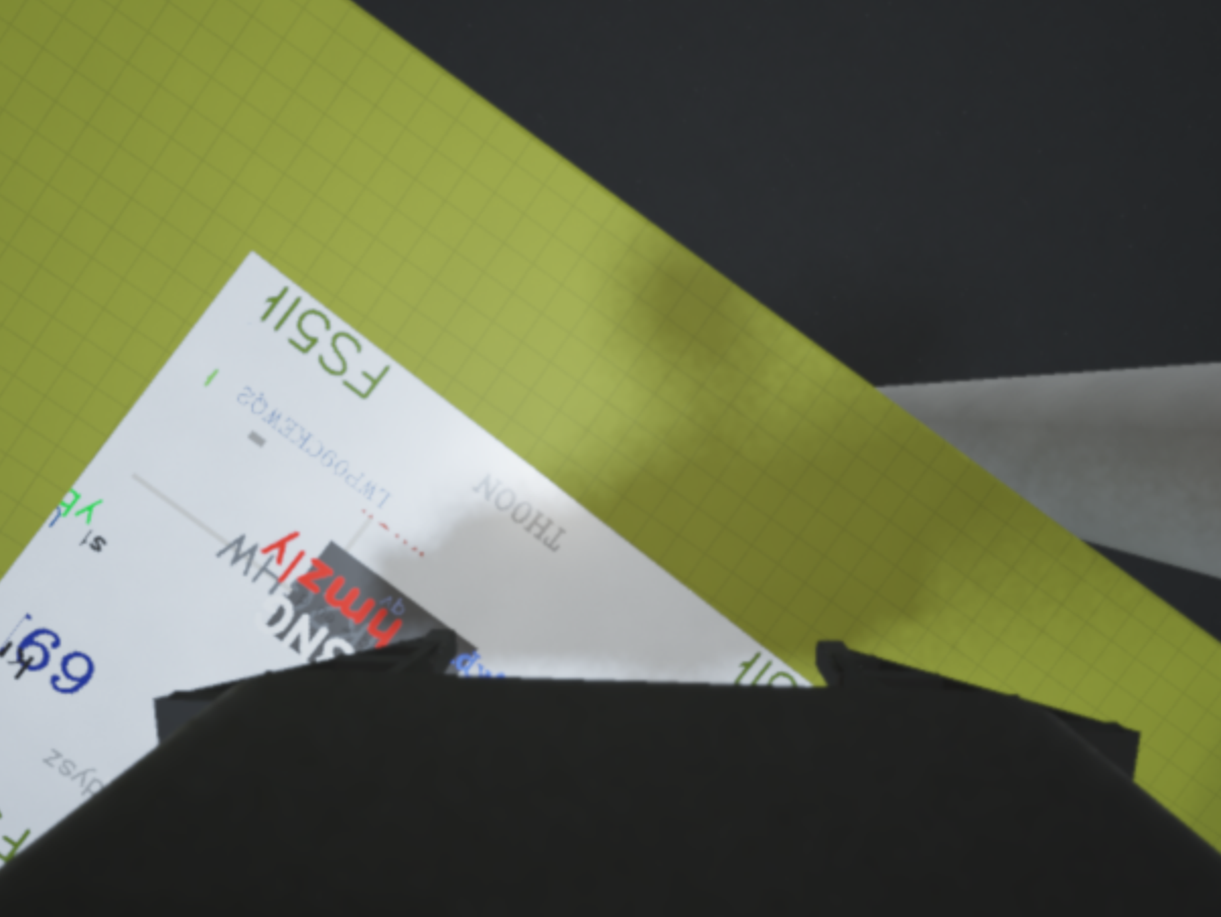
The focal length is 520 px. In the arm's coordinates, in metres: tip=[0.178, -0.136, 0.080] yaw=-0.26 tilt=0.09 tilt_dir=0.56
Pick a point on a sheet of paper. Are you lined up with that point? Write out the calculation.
Sheet of paper: pixel (295, 558)
Spot straight below the gripper: (629, 606)
Error right in the image ≈ -0.098 m
Error up in the image ≈ 0.013 m
Image right, in the arm's axes = (cos(yaw), sin(yaw)) = (cos(-0.26), sin(-0.26)) = (0.966, -0.257)
Image up, in the arm's axes = (-sin(yaw), cos(yaw)) = (0.257, 0.966)
Move = error right * image right + error up * image up = -0.098 * (0.966, -0.257) + 0.013 * (0.257, 0.966) = (-0.091, 0.038) m
New position = tip + move = (0.178, -0.136) + (-0.091, 0.038) = (0.087, -0.098) m
Length of the move = sqrt((-0.091)^2 + 0.038^2) = 0.099 m
Lined up (within 0.02 m)? 0.099 >= 0.02, so no
